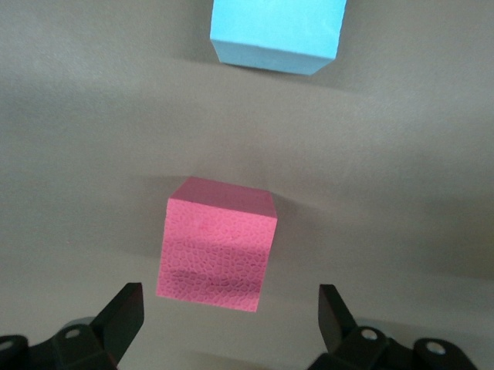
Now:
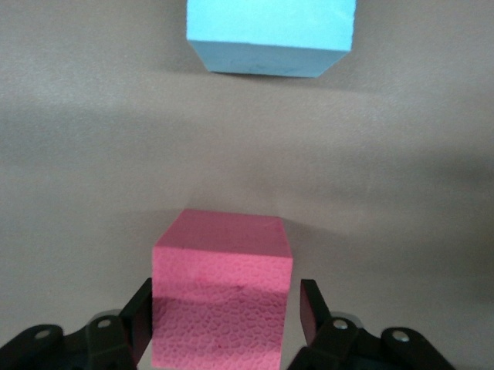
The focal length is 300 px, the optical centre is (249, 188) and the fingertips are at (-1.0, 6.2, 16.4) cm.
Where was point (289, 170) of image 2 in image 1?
[281, 152]
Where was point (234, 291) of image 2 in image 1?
[228, 240]
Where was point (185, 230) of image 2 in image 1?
[192, 191]
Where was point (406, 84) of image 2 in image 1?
[383, 87]
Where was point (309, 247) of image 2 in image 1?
[292, 217]
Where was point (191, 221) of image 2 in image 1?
[197, 185]
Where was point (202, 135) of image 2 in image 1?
[210, 116]
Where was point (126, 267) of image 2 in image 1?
[137, 224]
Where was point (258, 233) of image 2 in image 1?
[251, 200]
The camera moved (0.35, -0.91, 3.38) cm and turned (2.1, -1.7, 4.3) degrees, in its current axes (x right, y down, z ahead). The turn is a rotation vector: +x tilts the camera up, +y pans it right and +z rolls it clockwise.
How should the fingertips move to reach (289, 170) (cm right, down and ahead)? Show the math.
In image 1: (281, 152)
Lens distortion: small
With the camera's turn undone = (281, 152) rotated by (-2.1, 1.7, -4.3) degrees = (288, 160)
Parallax in y = 160 - 170 = -10 px
Pixels from centre = 160 - 188 = -28 px
Depth = (focal length * move down - pixels from centre * move ahead) / parallax = (300 * (-0.91) - (-28) * 3.38) / (-10) = (-273 - (-94.64)) / (-10) = -178.36 / (-10) = 17.8 cm
Right of the camera = (x - centre x) * depth / focal length = (289 - 249) * 17.8 / 300 = 2.4 cm
Down from the camera = (y - centre y) * depth / focal length = (170 - 188) * 17.8 / 300 = -1.1 cm
Offset = (right, down, depth) - fingertips = (2.4, -1.1, 17.8) - (-1.0, 6.2, 16.4) = (3.4, -7.3, 1.4) cm
Would closing now pinch that exact spot? no
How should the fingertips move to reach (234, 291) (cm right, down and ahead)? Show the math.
In image 1: (228, 240)
Lens distortion: small
With the camera's turn undone = (228, 240) rotated by (-2.1, 1.7, -4.3) degrees = (241, 252)
Parallax in y = 252 - 291 = -39 px
Pixels from centre = 252 - 188 = 64 px
Depth = (focal length * move down - pixels from centre * move ahead) / parallax = (300 * (-0.91) - 64 * 3.38) / (-39) = (-273 - 216.32) / (-39) = -489.32 / (-39) = 12.5 cm
Right of the camera = (x - centre x) * depth / focal length = (234 - 249) * 12.5 / 300 = -0.6 cm
Down from the camera = (y - centre y) * depth / focal length = (291 - 188) * 12.5 / 300 = 4.3 cm
Offset = (right, down, depth) - fingertips = (-0.6, 4.3, 12.5) - (-1.0, 6.2, 16.4) = (0.4, -1.9, -3.9) cm
Would closing now pinch that exact spot? no
